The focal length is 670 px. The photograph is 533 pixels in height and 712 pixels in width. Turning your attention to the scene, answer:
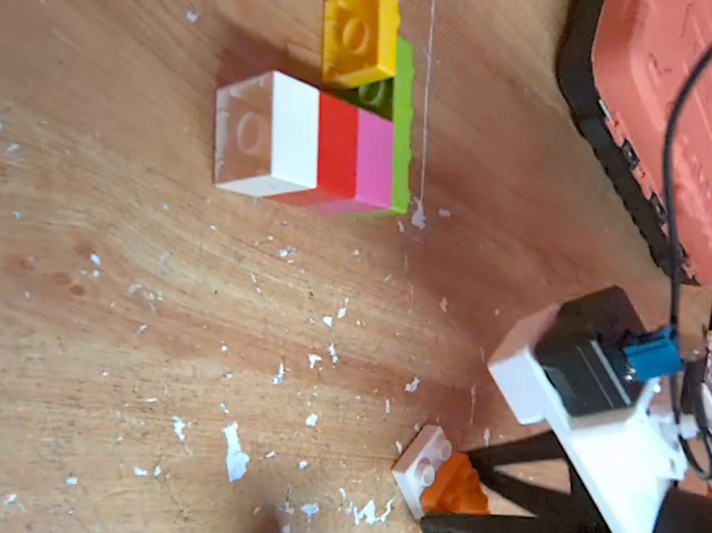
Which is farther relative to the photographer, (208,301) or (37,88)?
(208,301)

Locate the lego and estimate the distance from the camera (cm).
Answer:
[309,131], 23.8 cm

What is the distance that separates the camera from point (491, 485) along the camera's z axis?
0.32 meters

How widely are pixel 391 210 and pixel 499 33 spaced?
0.548ft

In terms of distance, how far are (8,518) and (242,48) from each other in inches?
6.44

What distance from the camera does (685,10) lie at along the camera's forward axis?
45.1cm

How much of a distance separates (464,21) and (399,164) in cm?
12.7

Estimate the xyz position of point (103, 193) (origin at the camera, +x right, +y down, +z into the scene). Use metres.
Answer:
(-0.074, -0.019, 0.220)

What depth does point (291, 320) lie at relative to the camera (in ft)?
0.88

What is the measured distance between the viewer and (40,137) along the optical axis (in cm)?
20.9

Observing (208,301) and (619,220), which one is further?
(619,220)

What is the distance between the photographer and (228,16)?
0.844ft

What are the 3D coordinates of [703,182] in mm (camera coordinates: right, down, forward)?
(254, -57, 470)

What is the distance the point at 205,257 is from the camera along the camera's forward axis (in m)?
0.24

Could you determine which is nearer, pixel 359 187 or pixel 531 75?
pixel 359 187

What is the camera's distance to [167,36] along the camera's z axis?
24.0 centimetres

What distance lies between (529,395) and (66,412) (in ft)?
0.49

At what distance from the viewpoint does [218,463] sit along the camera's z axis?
0.790 feet
